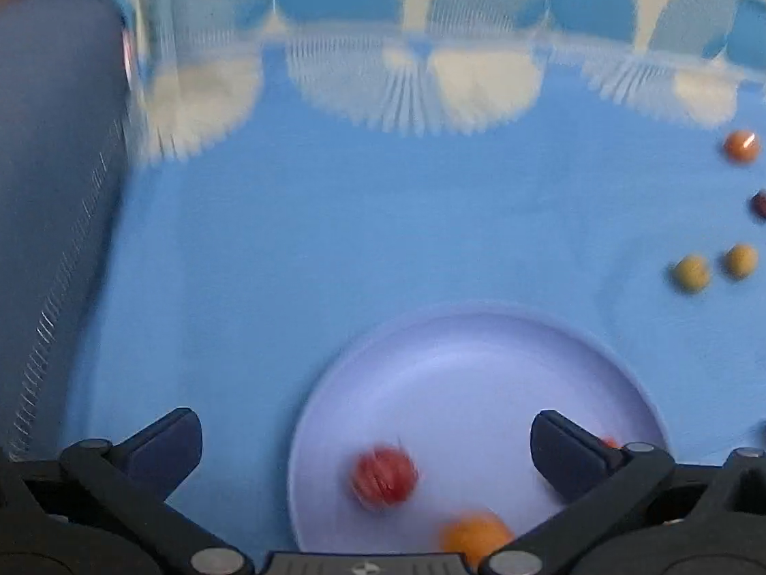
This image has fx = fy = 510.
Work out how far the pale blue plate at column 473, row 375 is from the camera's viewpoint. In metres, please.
0.277 metres.
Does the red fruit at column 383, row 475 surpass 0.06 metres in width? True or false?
False.
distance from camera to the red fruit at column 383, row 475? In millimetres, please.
225 millimetres.
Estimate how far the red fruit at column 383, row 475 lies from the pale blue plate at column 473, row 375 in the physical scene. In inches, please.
3.3 inches.
